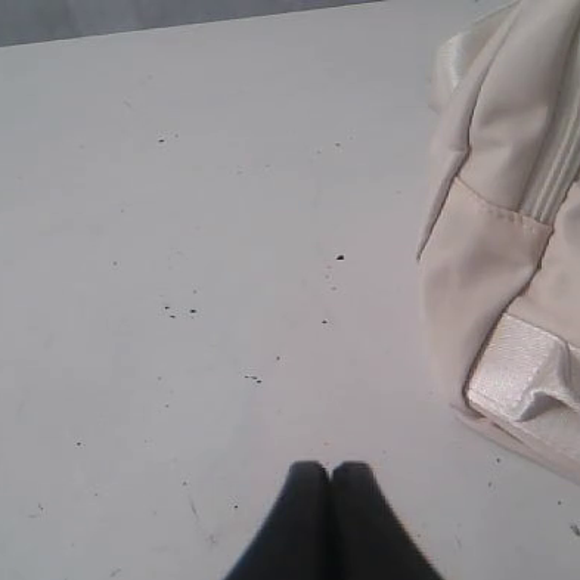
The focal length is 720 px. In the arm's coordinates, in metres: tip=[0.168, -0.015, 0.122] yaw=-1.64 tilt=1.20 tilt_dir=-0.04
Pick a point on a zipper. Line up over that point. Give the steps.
Zipper: at (579, 109)
Going straight down, the gripper lands: below the picture
Error right in the picture ≈ 0.085 m
Error up in the picture ≈ 0.167 m
Picture right, in the arm's axes = (cos(yaw), sin(yaw)) = (cos(-1.64), sin(-1.64)) = (-0.069, -0.998)
Picture up, in the arm's axes = (-sin(yaw), cos(yaw)) = (0.998, -0.069)
Move = error right · picture right + error up · picture up = 0.085 · (-0.069, -0.998) + 0.167 · (0.998, -0.069) = (0.161, -0.096) m
Goal = tip + move = (0.168, -0.015) + (0.161, -0.096) = (0.329, -0.111) m
Length of the move = √(0.161² + (-0.096)²) = 0.187 m
Already lined up (within 0.02 m)? 0.187 ≥ 0.02, so no
